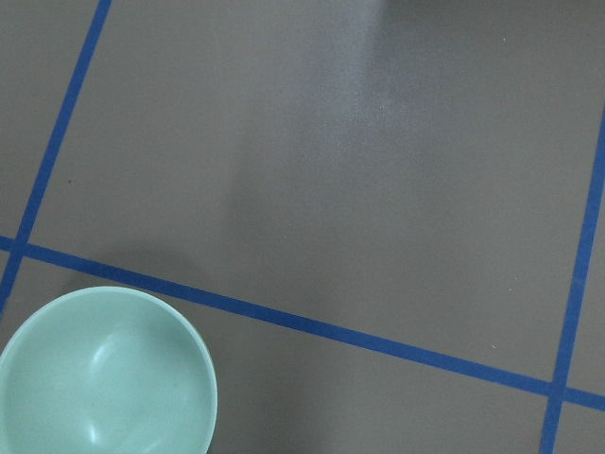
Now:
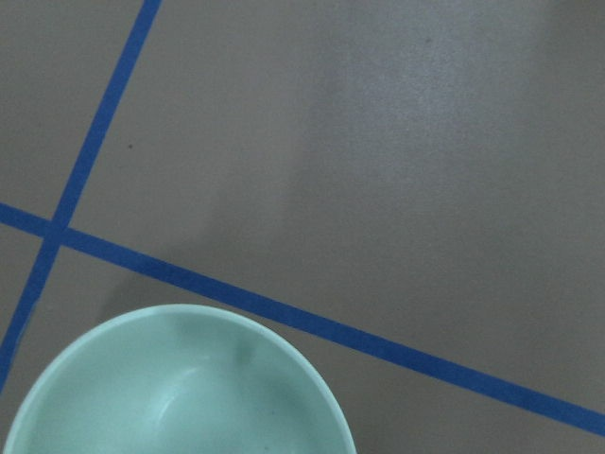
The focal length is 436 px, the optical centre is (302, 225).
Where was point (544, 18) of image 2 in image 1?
[335, 106]
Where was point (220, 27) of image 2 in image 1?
[135, 123]
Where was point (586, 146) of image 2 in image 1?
[361, 185]
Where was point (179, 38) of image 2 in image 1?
[110, 130]
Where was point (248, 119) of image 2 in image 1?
[154, 179]
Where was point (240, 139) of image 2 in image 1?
[150, 191]
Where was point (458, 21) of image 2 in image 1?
[282, 111]
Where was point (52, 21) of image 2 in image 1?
[32, 123]
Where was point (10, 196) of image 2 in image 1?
out of view
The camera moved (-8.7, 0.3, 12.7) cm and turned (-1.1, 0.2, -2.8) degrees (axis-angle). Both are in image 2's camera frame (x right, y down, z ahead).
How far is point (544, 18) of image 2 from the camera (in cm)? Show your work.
Match in image 1: (335, 106)
Lens distortion: small
Without the rotation = (335, 106) rotated by (1.1, -0.2, 2.8) degrees = (340, 99)
Parallax in x = 340 - 544 = -204 px
Pixels from centre = 340 - 302 = 38 px
Depth = (focal length * move right - pixels from centre * move ahead) / parallax = (436 * (-8.7) - 38 * 12.7) / (-204) = (-3793.2 - 482.6) / (-204) = -4275.8 / (-204) = 21.0 cm
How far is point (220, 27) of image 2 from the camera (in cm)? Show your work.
Match in image 1: (135, 123)
Lens distortion: small
Without the rotation = (135, 123) rotated by (1.1, -0.2, 2.8) degrees = (138, 106)
Parallax in x = 138 - 220 = -82 px
Pixels from centre = 138 - 302 = -164 px
Depth = (focal length * move right - pixels from centre * move ahead) / parallax = (436 * (-8.7) - (-164) * 12.7) / (-82) = (-3793.2 - (-2082.8)) / (-82) = -1710.4 / (-82) = 20.9 cm
